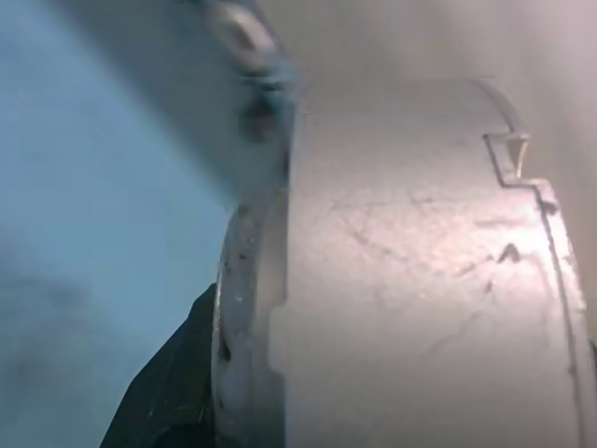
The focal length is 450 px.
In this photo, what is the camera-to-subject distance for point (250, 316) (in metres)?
0.06

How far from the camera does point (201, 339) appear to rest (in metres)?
0.07

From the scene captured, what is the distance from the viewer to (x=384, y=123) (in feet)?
0.23

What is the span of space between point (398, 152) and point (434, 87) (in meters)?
0.02

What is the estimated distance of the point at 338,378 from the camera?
0.06 m

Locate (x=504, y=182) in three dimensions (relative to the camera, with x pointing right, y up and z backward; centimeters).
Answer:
(2.9, 0.6, -6.3)

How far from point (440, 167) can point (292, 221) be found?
0.02 meters

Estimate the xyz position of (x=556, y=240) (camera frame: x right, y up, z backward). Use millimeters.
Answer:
(35, -2, -60)

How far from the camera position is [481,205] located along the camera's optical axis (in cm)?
6.2

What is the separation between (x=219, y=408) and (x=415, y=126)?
2.00 inches

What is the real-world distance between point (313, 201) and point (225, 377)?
28 mm

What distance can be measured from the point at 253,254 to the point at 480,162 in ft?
0.12

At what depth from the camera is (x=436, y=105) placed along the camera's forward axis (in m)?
0.07

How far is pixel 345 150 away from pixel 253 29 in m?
0.58

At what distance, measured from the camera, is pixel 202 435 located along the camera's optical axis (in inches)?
2.41

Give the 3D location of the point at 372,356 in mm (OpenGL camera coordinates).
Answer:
(9, -17, -56)

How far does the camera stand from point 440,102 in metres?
0.07

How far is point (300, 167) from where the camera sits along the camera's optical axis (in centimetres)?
6.6
